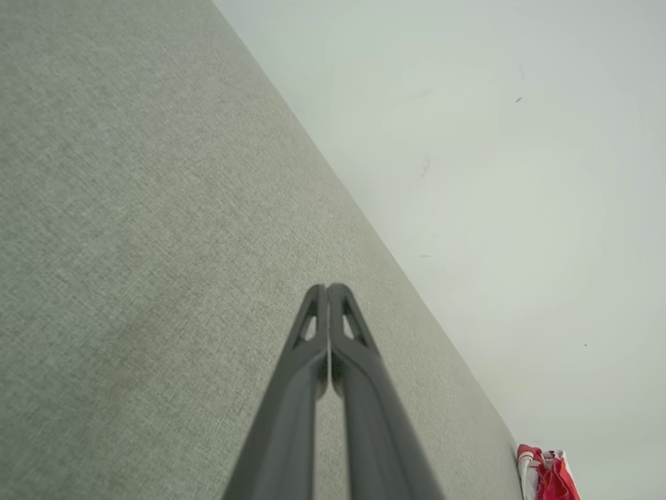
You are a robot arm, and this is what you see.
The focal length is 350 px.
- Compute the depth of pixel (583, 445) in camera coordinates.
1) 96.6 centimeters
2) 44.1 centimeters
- 1) 96.6 centimeters
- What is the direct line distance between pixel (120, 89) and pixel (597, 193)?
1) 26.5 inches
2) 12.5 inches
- 1) 26.5 inches
